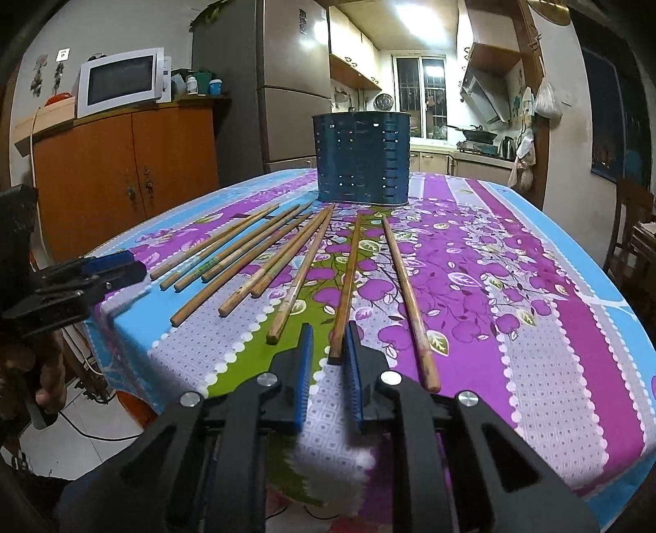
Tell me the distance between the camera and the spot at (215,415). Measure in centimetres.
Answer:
Maybe 6.4 cm.
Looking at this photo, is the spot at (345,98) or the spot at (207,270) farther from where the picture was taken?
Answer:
The more distant is the spot at (345,98).
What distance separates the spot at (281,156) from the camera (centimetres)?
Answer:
The camera is 101.8 cm from the spot at (281,156).
